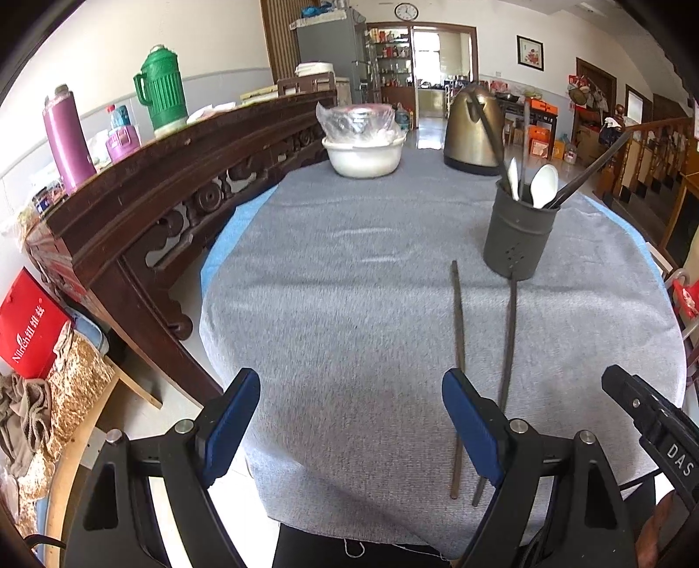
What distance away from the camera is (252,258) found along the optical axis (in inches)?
13.75

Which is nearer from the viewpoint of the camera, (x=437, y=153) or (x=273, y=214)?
(x=273, y=214)

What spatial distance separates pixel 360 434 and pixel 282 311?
15.1 cm

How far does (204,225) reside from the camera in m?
0.414

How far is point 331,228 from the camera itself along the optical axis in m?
0.382

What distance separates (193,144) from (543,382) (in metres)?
0.560

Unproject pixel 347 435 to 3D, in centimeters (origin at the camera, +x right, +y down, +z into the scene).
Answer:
(-0.1, 10.1, 18.4)

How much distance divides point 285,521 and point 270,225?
397 mm

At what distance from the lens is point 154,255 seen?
340mm

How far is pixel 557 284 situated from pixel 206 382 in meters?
0.617

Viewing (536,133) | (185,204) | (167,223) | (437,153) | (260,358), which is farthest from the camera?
(536,133)

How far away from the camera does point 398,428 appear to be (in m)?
0.183

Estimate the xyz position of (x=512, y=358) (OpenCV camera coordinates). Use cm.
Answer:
(14.9, 5.3, 20.8)

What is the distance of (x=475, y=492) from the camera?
137mm

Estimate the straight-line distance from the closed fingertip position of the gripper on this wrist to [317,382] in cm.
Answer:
9.7

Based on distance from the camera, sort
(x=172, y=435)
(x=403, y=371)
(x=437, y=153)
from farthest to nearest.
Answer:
1. (x=437, y=153)
2. (x=403, y=371)
3. (x=172, y=435)

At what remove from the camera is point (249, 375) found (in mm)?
102

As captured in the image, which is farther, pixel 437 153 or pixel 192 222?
pixel 437 153

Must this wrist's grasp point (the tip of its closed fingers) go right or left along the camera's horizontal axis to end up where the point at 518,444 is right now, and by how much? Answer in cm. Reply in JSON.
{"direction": "right", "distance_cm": 5.1}

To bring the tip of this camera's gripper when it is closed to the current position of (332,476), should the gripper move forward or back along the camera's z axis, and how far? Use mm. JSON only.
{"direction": "forward", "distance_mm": 32}

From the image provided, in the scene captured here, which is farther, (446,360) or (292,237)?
(292,237)

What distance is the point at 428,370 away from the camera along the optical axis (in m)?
0.214

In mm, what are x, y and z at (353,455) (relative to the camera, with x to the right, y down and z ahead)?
(3, 113, 172)

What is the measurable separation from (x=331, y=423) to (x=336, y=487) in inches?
2.03

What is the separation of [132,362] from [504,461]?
147.0cm

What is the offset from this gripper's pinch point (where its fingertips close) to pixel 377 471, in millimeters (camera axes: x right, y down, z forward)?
(20, 86, 31)

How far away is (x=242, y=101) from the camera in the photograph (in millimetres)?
1367
